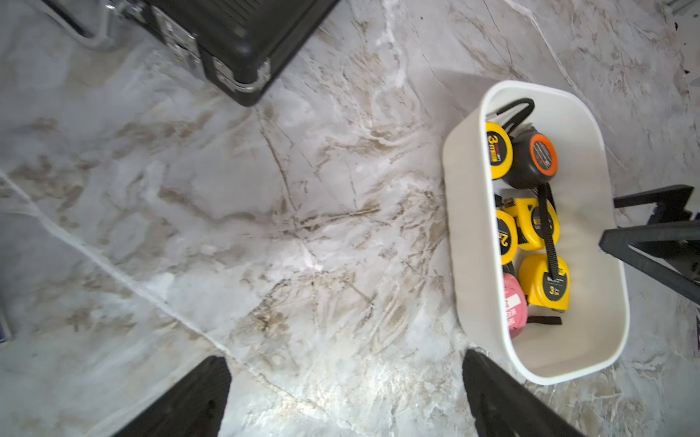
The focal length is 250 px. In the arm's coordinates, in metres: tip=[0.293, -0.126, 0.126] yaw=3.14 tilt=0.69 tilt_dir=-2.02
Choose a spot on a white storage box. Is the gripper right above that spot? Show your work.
White storage box: pixel (555, 354)
Where the gripper would land: (299, 312)
Gap right in the image ≈ 0.239 m
Gap up in the image ≈ -0.044 m
Image right, in the arm's axes = (cos(yaw), sin(yaw)) = (cos(3.14), sin(3.14)) = (-1.000, 0.002)
Image up, in the arm's axes = (-sin(yaw), cos(yaw)) = (-0.002, -1.000)
Move = gap right · image right + gap up · image up = 0.239 · (-1.000, 0.002) + (-0.044) · (-0.002, -1.000) = (-0.239, 0.044) m
New position = tip + move = (0.293, -0.126) + (-0.239, 0.044) = (0.054, -0.082) m
Distance to move = √((-0.239)² + 0.044²) = 0.243 m
Lined up (within 0.02 m)? 0.243 ≥ 0.02, so no
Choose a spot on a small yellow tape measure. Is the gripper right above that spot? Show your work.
Small yellow tape measure: pixel (497, 137)
Where the gripper would land: (299, 312)
Gap right in the image ≈ 0.183 m
Gap up in the image ≈ 0.151 m
Image right, in the arm's axes = (cos(yaw), sin(yaw)) = (cos(3.14), sin(3.14)) = (-1.000, 0.002)
Image up, in the arm's axes = (-sin(yaw), cos(yaw)) = (-0.002, -1.000)
Move = gap right · image right + gap up · image up = 0.183 · (-1.000, 0.002) + 0.151 · (-0.002, -1.000) = (-0.183, -0.151) m
New position = tip + move = (0.293, -0.126) + (-0.183, -0.151) = (0.110, -0.277) m
Distance to move = √((-0.183)² + (-0.151)²) = 0.237 m
Lined up (within 0.02 m)? 0.237 ≥ 0.02, so no
